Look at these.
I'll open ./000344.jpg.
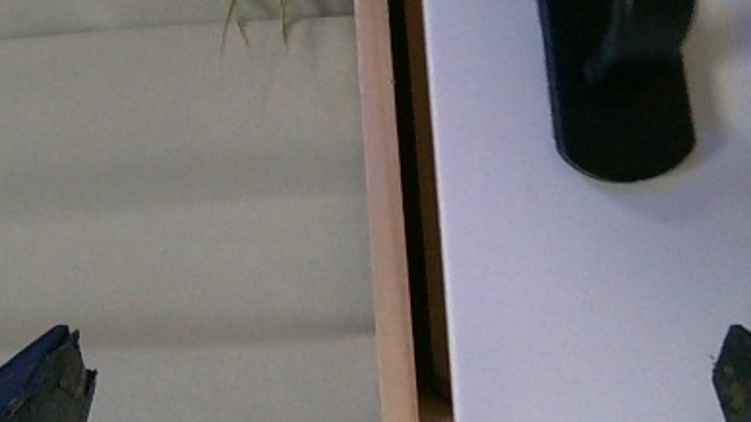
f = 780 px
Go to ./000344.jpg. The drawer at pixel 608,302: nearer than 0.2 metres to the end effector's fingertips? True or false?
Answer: True
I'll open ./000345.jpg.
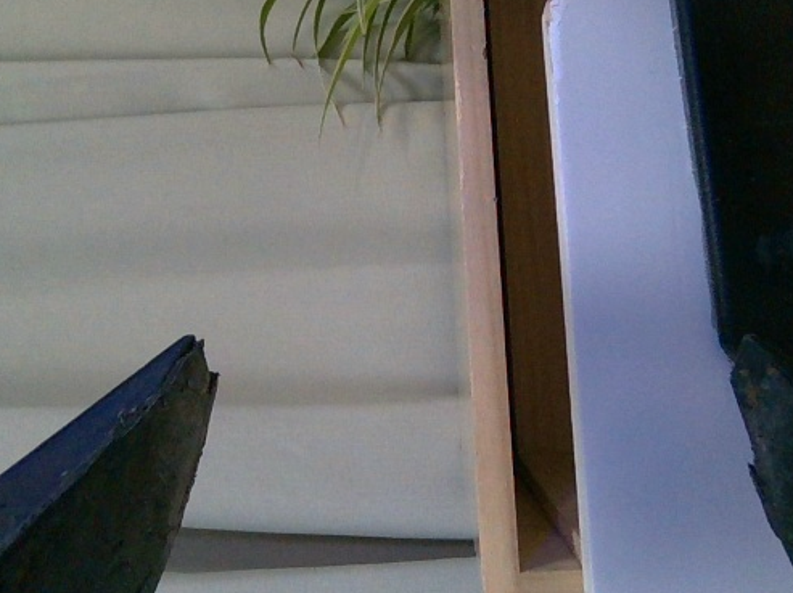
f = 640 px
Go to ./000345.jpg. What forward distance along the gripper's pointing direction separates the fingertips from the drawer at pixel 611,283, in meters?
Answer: 0.020 metres
